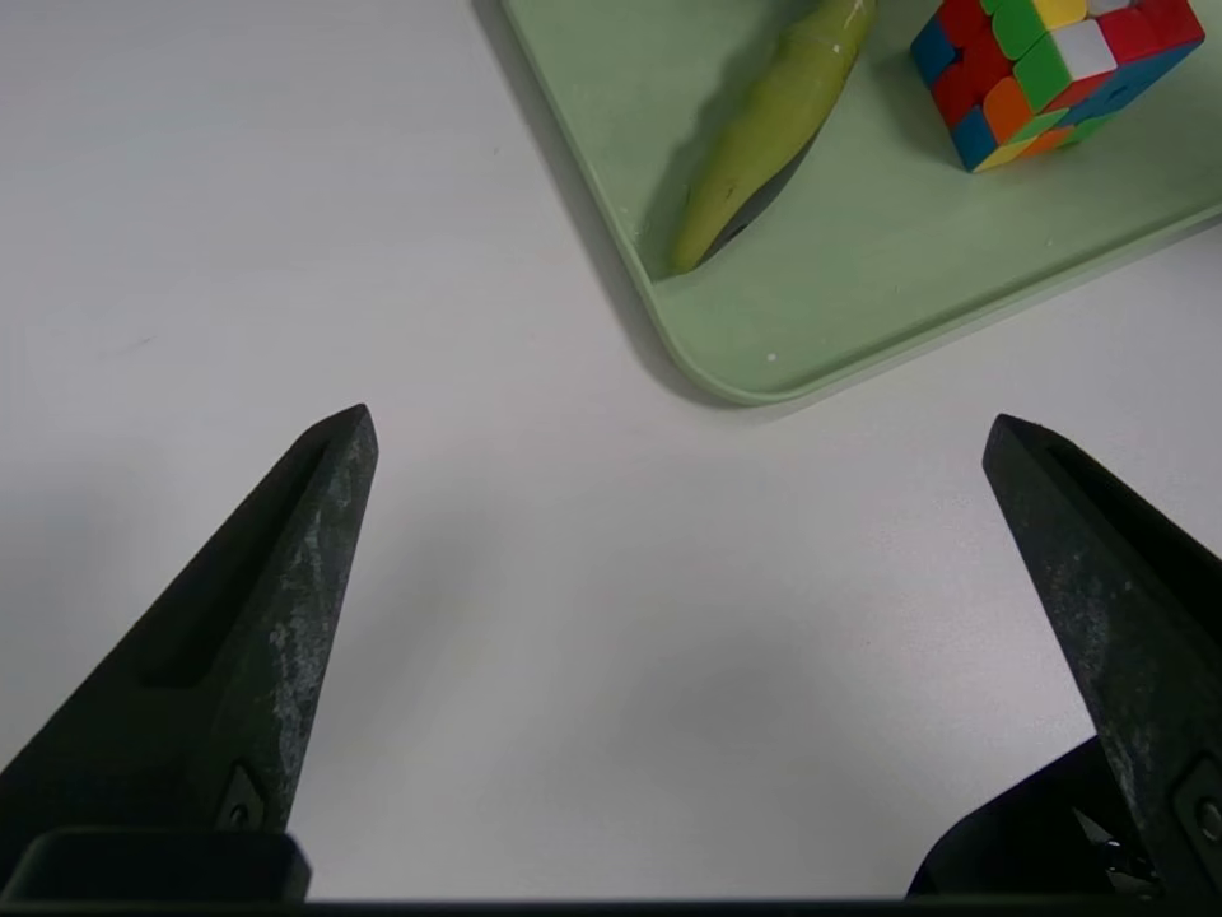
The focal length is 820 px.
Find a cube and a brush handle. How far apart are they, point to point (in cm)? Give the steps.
Cube: at (1055, 69), depth ≈ 25.1 cm
Brush handle: at (768, 122), depth ≈ 25.8 cm
Difference in the image plane ≈ 8.9 cm
Depth difference = 25.8 - 25.1 = 0.7 cm
Distance = √(difference in the image plane² + depth difference²) = √(8.9² + 0.7²) = 8.9 cm
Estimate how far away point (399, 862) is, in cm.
22.8
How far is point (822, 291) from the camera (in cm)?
28.1
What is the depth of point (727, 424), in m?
0.270
